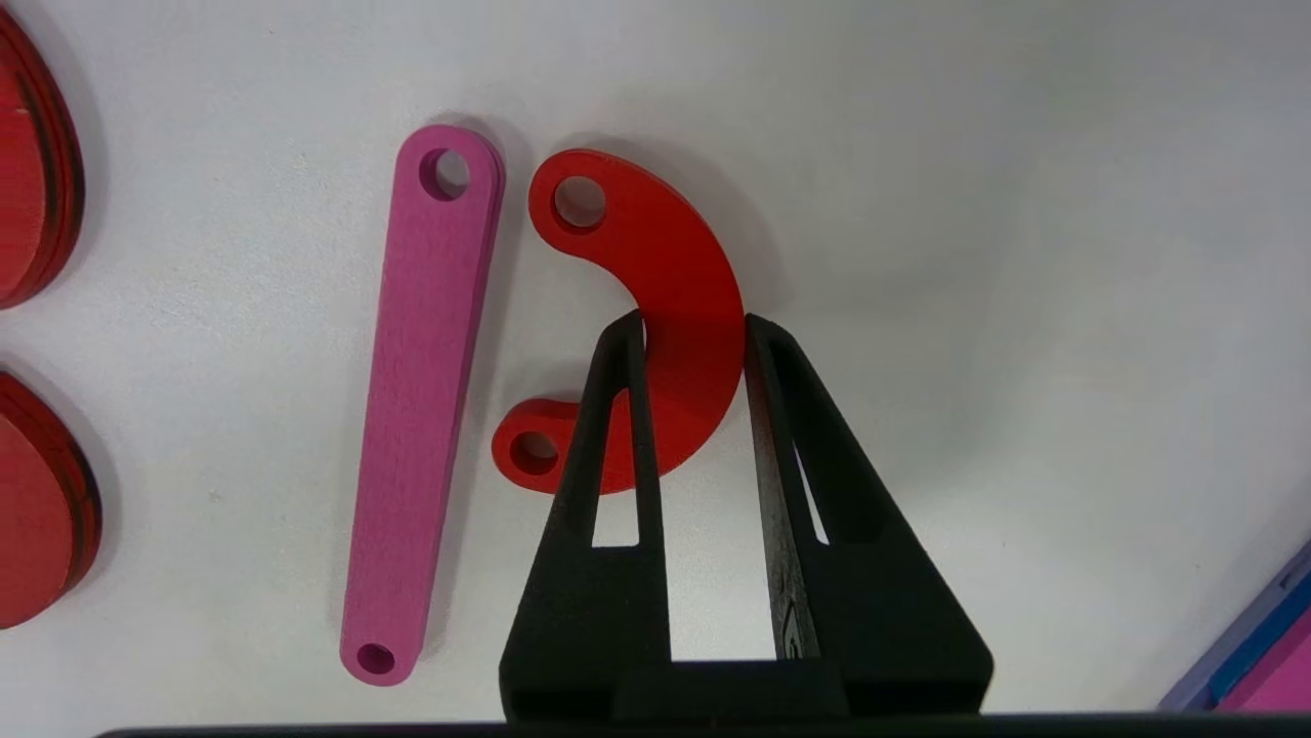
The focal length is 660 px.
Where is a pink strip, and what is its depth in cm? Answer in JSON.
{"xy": [443, 227], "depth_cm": 12.1}
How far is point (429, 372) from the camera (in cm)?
13.1
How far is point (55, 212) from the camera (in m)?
0.126
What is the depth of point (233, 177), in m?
0.128
